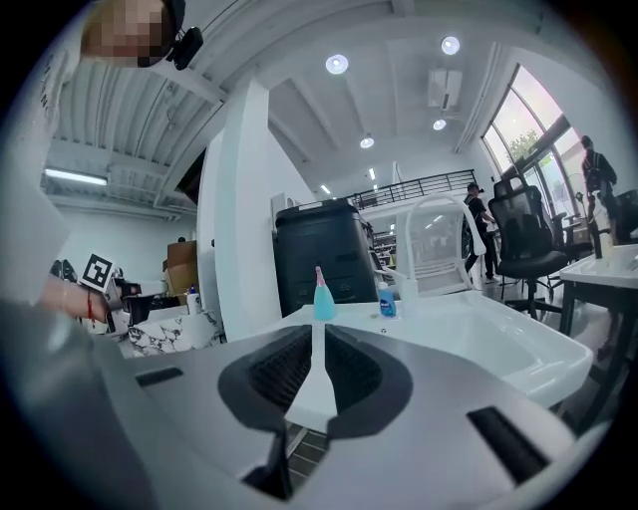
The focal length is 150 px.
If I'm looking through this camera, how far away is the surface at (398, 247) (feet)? about 2.4 feet
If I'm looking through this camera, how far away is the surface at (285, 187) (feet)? about 9.0 feet
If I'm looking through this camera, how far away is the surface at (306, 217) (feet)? about 2.7 feet
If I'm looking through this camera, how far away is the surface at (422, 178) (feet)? about 13.7 feet
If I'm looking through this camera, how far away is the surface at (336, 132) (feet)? about 14.0 feet
